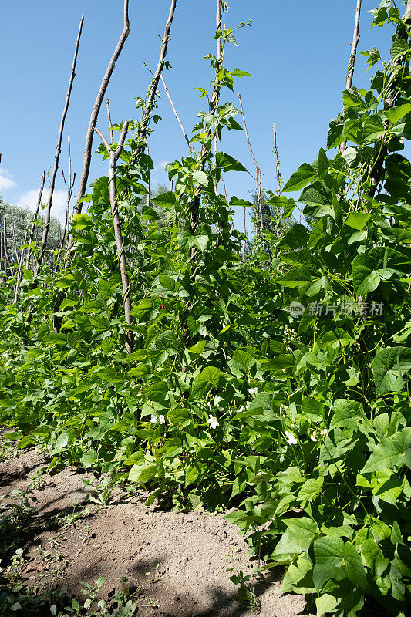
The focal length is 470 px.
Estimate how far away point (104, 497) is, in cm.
150.2
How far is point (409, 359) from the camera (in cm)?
97.2
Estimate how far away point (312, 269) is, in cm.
105.1
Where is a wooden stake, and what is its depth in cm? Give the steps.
Pixel: (58, 152)
Edges: (37, 272), (83, 15)
Span in pixels = sqrt((83 - 37)^2 + (272 - 15)^2) = 261 px
Real span ≈ 139.5 cm
Depth = focal length * real span / span in pixels = 470 * 139.5 / 261 = 251.2 cm
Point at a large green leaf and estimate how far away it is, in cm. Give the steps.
Pixel: (327, 559)
Edges: (318, 591), (333, 537)
Span in pixels = sqrt((333 - 318)^2 + (591 - 537)^2) = 56 px
Real span ≈ 11.0 cm
Depth = focal length * real span / span in pixels = 470 * 11.0 / 56 = 92.3 cm
